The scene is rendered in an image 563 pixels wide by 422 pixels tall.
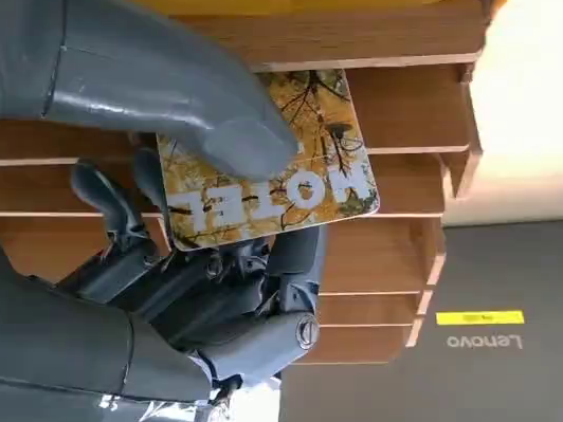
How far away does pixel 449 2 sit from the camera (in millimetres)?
141

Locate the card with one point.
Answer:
(312, 167)

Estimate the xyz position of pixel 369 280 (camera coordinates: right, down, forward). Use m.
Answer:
(0.042, 0.033, 0.217)

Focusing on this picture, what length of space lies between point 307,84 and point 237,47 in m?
0.025

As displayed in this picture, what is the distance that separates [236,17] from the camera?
0.484ft

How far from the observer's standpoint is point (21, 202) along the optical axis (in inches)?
7.73

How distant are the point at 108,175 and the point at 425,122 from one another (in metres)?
0.114

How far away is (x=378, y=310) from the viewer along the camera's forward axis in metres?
0.233

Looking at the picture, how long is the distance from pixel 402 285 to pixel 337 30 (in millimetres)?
122

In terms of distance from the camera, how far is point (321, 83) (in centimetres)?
14.2

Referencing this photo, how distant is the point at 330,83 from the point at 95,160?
9.0cm

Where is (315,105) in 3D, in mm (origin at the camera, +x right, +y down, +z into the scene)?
(10, -32, 139)

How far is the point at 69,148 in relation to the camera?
0.172 metres

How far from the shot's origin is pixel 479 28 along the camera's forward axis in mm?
136

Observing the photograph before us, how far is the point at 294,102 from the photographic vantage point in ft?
0.457
